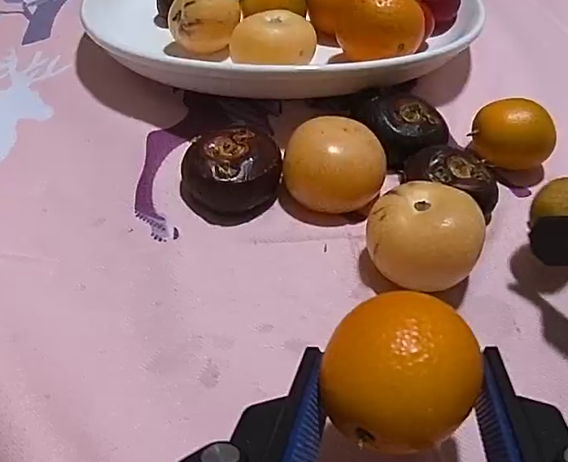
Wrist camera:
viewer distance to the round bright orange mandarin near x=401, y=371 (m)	0.095
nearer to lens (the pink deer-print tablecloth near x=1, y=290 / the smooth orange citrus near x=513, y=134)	pink deer-print tablecloth
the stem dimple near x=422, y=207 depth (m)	0.165
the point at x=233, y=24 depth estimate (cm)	25.6
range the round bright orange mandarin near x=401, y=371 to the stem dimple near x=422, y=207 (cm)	8.2
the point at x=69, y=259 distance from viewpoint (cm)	18.2
